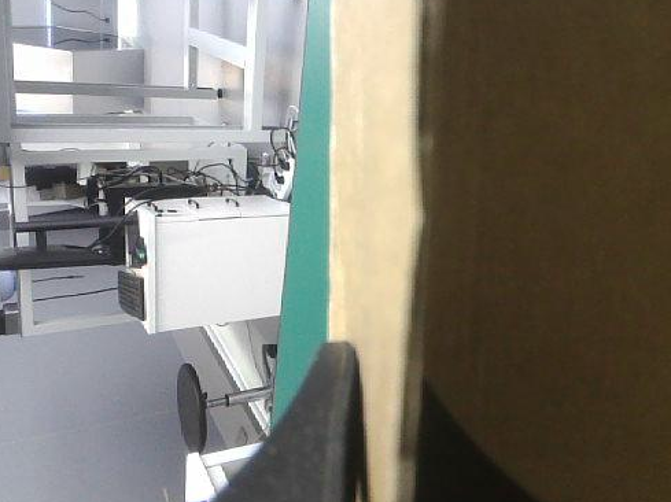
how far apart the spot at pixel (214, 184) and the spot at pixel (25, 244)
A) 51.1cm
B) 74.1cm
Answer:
B
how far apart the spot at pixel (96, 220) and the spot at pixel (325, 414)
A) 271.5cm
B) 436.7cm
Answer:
A
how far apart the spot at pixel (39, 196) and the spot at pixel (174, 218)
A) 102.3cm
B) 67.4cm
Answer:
B
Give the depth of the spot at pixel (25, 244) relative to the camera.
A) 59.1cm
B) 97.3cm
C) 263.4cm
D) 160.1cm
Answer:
C
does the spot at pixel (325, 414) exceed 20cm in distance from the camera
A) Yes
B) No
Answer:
B
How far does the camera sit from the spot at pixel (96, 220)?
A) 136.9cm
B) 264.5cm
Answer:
B
